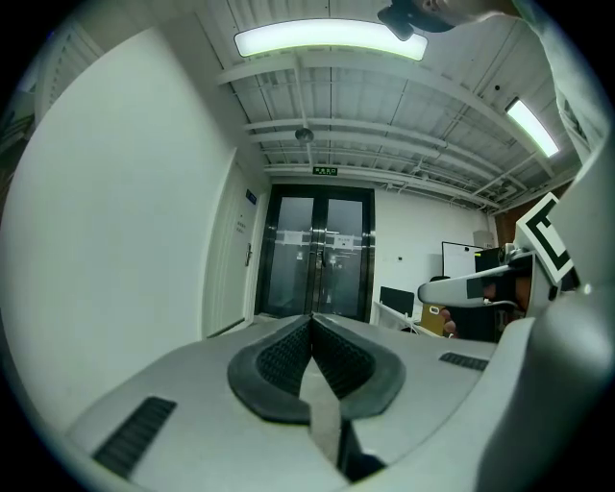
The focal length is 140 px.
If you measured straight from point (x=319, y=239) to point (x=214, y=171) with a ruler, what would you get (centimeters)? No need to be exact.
Straight line: 178 cm.
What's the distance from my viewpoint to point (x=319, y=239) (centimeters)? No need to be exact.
That's 243 cm.
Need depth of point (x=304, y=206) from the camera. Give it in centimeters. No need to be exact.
Close to 258 cm.
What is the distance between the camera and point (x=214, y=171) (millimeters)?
1149 mm from the camera.
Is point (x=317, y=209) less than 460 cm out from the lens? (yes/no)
yes
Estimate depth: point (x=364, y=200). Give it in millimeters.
Estimated at 2467 mm.
